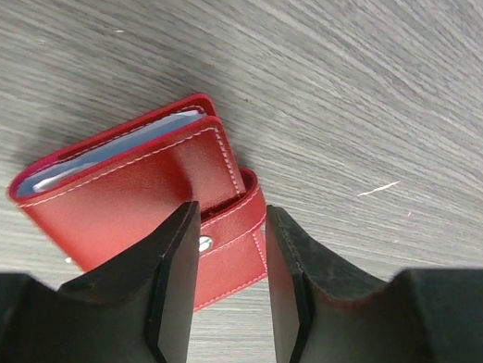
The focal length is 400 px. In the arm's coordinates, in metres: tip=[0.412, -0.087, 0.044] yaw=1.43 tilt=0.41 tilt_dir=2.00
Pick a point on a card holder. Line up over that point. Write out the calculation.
Card holder: at (123, 198)
Where the gripper would land: (221, 196)
Offset right in the picture ≈ -0.036 m
Offset up in the picture ≈ 0.009 m
Picture right, in the arm's axes = (cos(yaw), sin(yaw)) = (cos(1.43), sin(1.43)) = (0.140, 0.990)
Picture up, in the arm's axes = (-sin(yaw), cos(yaw)) = (-0.990, 0.140)
Move = offset right × picture right + offset up × picture up = -0.036 × (0.140, 0.990) + 0.009 × (-0.990, 0.140) = (-0.014, -0.034) m
Goal = tip + move = (0.412, -0.087) + (-0.014, -0.034) = (0.398, -0.121) m
Distance to move = √((-0.014)² + (-0.034)²) = 0.037 m
Already lined up (within 0.02 m)? 0.037 ≥ 0.02, so no
